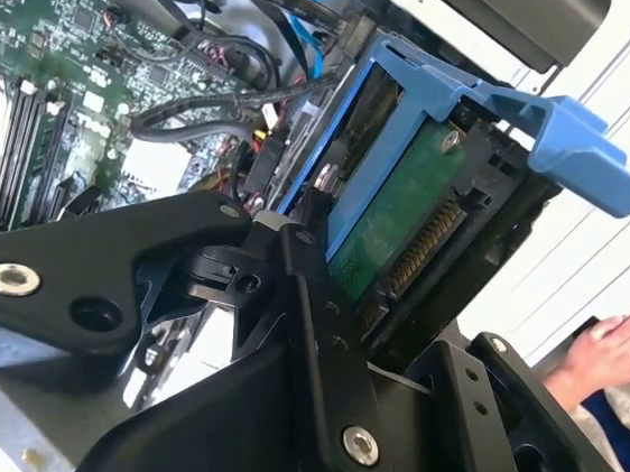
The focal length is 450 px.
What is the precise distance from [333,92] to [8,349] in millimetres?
206

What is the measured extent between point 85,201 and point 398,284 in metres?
0.319

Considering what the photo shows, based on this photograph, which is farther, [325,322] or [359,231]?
[359,231]

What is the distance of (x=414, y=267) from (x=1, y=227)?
0.415 metres

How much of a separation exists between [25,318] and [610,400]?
0.907 meters

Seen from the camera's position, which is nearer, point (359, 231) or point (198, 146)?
point (359, 231)

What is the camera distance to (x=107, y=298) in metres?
0.071

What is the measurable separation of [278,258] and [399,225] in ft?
0.102

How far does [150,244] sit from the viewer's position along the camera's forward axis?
0.285 feet

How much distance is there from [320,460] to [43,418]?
3.8 cm

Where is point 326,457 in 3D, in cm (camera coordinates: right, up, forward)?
(0.2, -3.1, 6.0)

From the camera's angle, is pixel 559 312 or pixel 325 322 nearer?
pixel 325 322

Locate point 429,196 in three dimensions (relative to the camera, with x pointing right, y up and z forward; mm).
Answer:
(27, 9, 104)

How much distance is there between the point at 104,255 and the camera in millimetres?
78

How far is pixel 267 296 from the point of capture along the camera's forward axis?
0.363 ft

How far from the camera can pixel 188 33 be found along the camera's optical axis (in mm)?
328

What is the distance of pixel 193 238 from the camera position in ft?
0.316

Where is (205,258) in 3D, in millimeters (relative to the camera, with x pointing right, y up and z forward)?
(-25, -5, 103)

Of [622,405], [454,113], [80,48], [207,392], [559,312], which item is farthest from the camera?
[622,405]

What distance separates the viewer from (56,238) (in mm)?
77

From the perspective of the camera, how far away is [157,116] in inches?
7.77

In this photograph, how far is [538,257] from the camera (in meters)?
0.416

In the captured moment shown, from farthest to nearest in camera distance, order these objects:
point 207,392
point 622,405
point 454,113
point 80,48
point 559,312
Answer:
point 622,405 > point 559,312 > point 80,48 > point 454,113 > point 207,392
